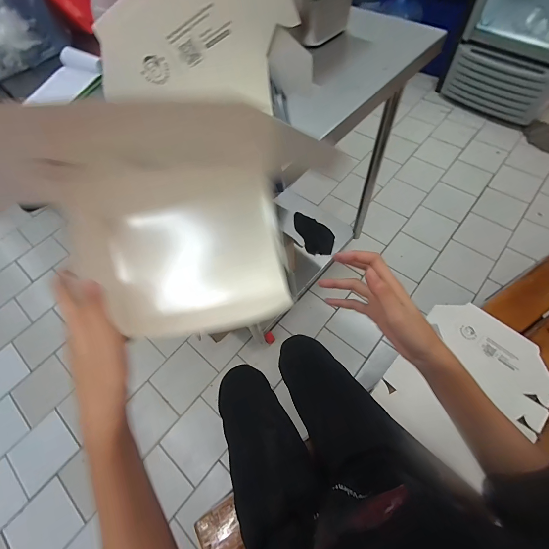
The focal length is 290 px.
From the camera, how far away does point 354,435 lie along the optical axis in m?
0.498

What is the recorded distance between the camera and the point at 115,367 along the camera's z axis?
235 mm

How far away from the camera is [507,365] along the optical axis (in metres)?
0.623

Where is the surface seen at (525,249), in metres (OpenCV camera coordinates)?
(1.047, -0.106, 1.202)

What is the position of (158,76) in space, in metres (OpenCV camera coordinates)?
(-0.156, -0.264, 0.385)

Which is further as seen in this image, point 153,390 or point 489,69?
point 489,69

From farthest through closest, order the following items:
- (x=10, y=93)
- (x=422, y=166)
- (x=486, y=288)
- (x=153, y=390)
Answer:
(x=422, y=166) → (x=486, y=288) → (x=153, y=390) → (x=10, y=93)

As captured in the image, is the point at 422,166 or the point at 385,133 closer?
the point at 385,133

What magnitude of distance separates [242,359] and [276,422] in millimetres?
556

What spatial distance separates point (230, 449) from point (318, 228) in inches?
33.01

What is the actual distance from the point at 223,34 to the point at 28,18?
0.577 metres

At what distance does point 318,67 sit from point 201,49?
47.0cm

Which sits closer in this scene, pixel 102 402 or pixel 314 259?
pixel 102 402

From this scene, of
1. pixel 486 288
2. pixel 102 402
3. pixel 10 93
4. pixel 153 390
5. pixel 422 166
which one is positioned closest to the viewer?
pixel 102 402

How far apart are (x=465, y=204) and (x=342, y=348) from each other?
0.898 metres

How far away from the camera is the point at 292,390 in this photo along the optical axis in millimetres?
626

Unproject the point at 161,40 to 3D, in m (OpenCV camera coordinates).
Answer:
(-0.140, -0.289, 0.355)

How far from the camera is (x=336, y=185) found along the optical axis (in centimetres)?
155.1

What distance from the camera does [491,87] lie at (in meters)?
1.612

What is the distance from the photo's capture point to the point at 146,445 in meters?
0.982

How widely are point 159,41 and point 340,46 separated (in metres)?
0.494

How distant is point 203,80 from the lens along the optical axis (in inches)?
15.35

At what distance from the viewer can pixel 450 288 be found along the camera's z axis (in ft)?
4.042
